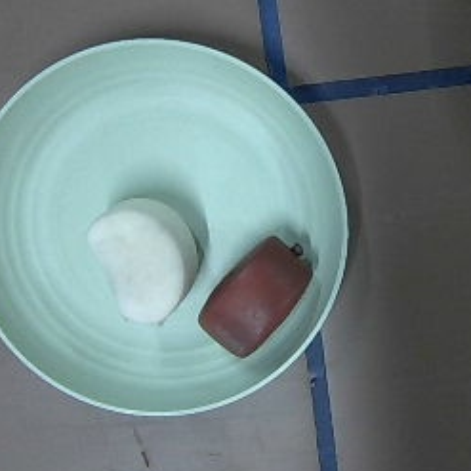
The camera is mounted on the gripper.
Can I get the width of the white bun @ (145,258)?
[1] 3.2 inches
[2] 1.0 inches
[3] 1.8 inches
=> [3] 1.8 inches
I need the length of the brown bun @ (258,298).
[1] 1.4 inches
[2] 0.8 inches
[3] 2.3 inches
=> [3] 2.3 inches
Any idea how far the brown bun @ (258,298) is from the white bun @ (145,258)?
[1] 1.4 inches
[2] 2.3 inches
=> [2] 2.3 inches
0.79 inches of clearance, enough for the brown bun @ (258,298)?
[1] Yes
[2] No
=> [2] No
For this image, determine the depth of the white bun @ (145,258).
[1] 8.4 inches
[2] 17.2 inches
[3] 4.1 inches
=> [2] 17.2 inches
